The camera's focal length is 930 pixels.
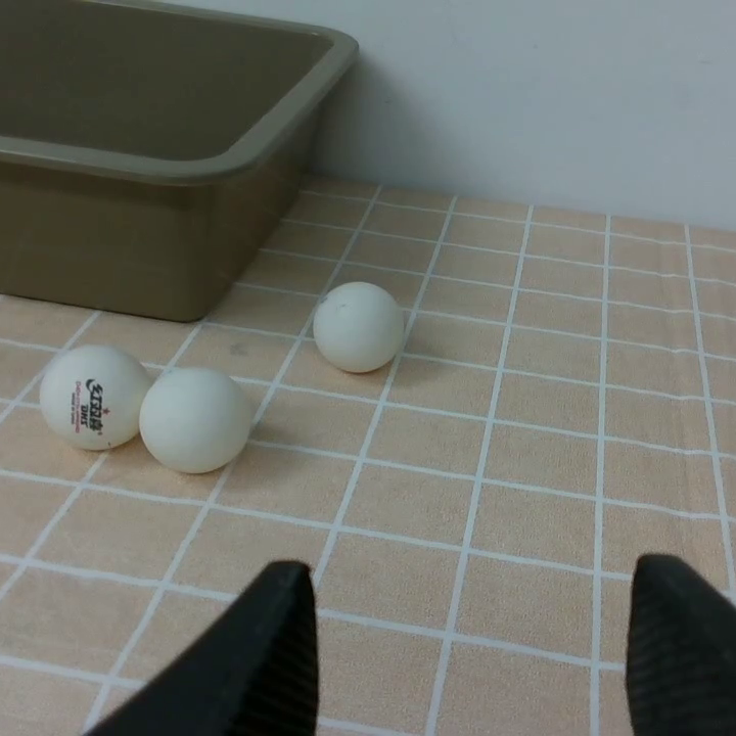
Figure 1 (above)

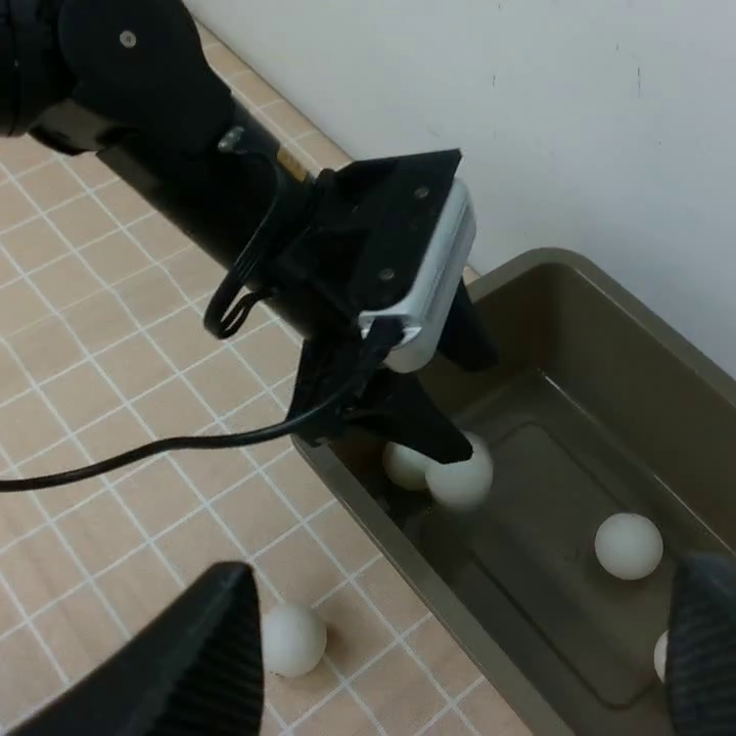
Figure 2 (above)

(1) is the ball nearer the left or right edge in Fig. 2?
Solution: right
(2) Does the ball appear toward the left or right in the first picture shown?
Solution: left
